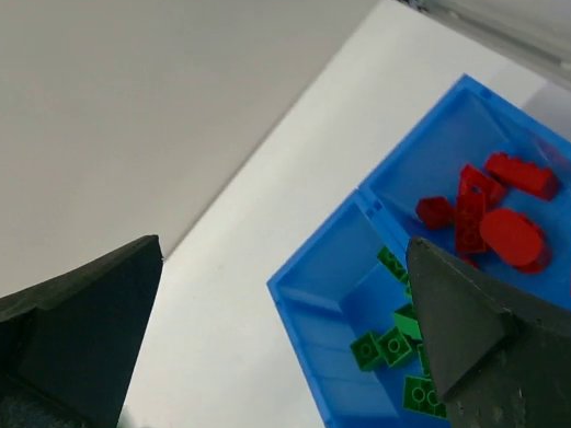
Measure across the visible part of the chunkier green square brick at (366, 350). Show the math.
Actual size ~ 3.3 cm
Edge pixels: (361, 338), (374, 366)
Size in pixels = sqrt((374 - 361)**2 + (366 - 338)**2) = 31 px
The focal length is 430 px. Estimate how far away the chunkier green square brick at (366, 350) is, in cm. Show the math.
Distance = focal length * actual size / size in pixels = 430 * 3.3 / 31 = 45.8 cm
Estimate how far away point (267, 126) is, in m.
0.779
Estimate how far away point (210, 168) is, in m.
0.787
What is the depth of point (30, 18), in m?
0.538
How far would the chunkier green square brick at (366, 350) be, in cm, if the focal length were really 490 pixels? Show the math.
Distance = focal length * actual size / size in pixels = 490 * 3.3 / 31 = 52.2 cm
